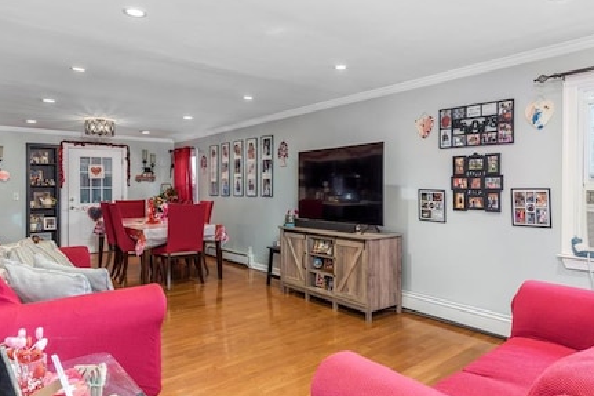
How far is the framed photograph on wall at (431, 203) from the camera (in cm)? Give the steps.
Opposite edges: (432, 189), (432, 222)
True size ~ 30.4 cm
Size in pixels = 222 - 189 = 33 px
Focal length ~ 420 px
Distance = focal length * true size / size in pixels = 420 * 30.4 / 33 = 386.9 cm
